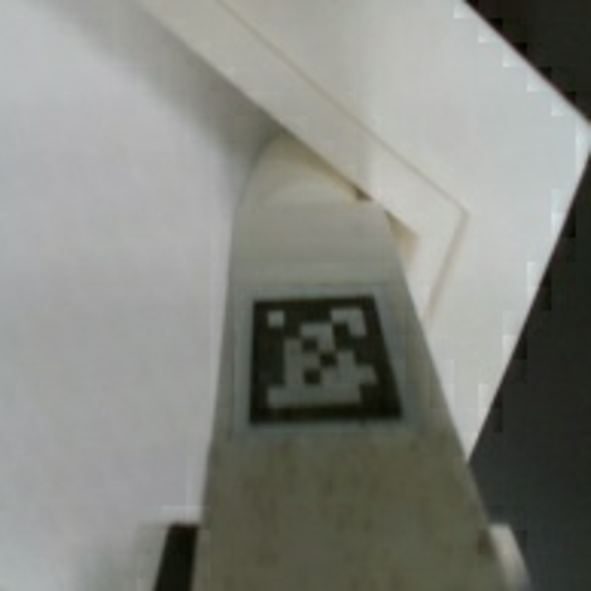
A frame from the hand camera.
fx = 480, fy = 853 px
The spot at pixel (501, 10) is how far from the camera? Tell me briefly. Answer: 121 mm or so.
What's the depth of the spot at pixel (424, 172) in this frame? Tell me briefly. Answer: Approximately 101 mm.
Depth estimate for the spot at pixel (141, 10), please. Tell me briefly. Answer: Somewhere near 114 mm.
Could you estimate how far the spot at pixel (434, 284) is from the camera? Tell me briefly. Answer: 107 mm.
